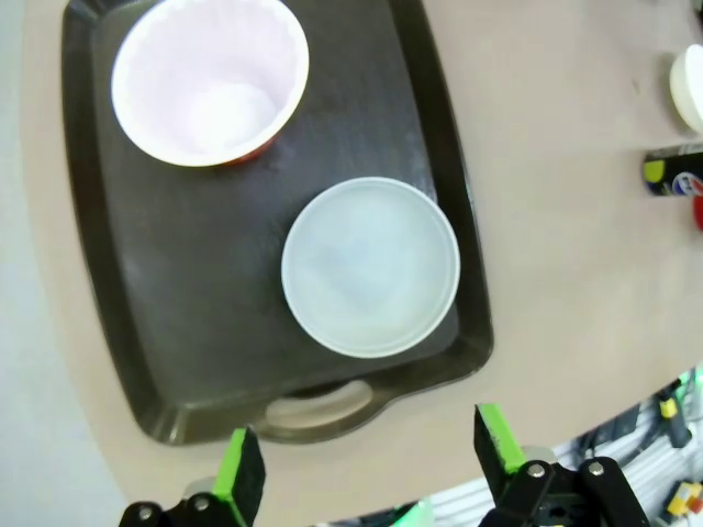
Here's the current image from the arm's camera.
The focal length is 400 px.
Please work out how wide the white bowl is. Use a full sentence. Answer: In reality, the white bowl is 11.3 centimeters wide.
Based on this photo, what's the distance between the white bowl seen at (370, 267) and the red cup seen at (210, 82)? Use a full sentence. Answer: The vector from the white bowl to the red cup has a length of 17.1 centimeters.
